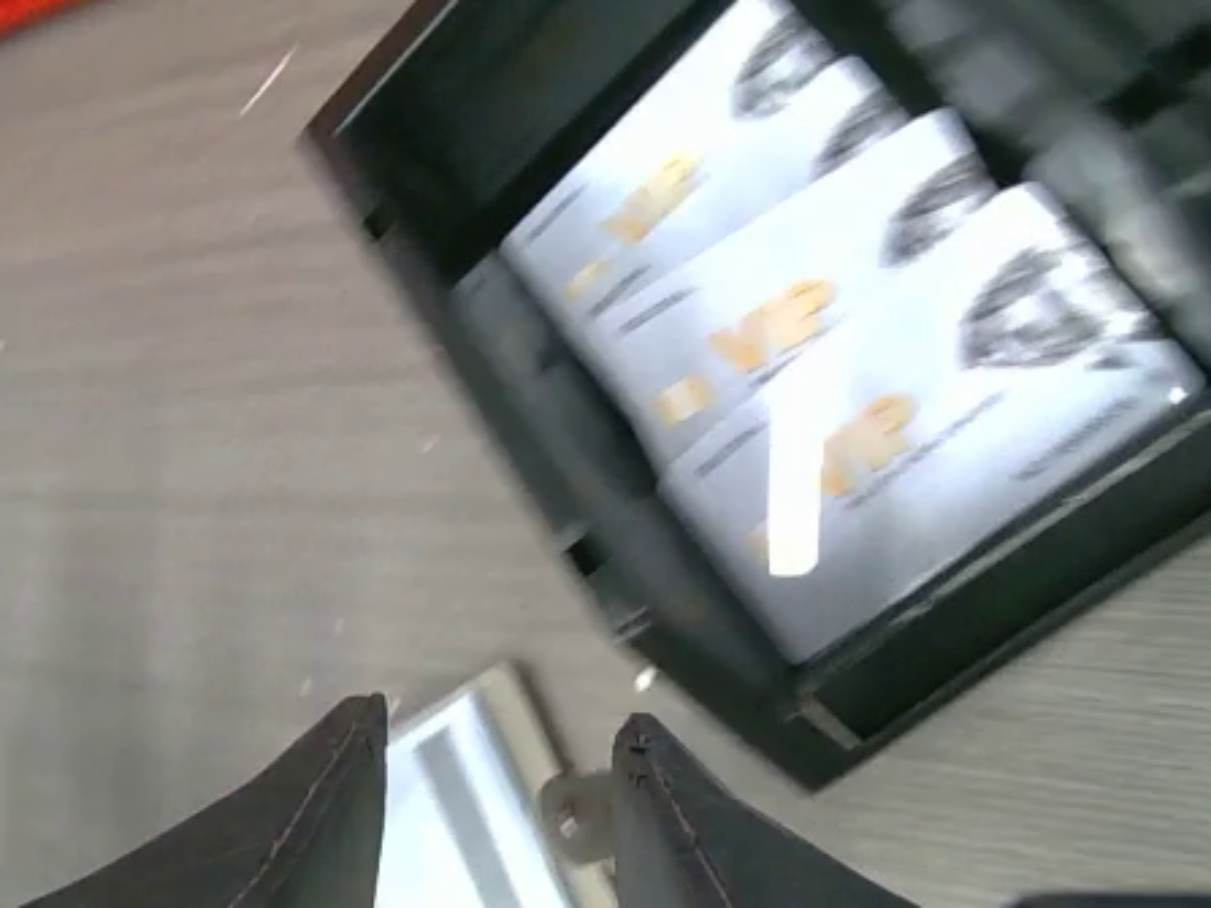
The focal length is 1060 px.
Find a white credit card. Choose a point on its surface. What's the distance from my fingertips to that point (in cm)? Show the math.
Where the fingertips would meet: pixel (493, 731), depth ≈ 14.9 cm
White credit card: pixel (711, 332), depth ≈ 24.1 cm
Ahead = object depth − fingertip depth = 24.1 − 14.9 = 9.2 cm
Right of the fingertips ≈ 4.8 cm
Down from the fingertips ≈ -8.0 cm
Distance = √(ahead² + right² + down²) = √(9.2² + 4.8² + (-8.0)²) = 13.1 cm
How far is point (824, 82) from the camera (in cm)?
23.8
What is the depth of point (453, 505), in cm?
30.5
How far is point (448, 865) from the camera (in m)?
0.29
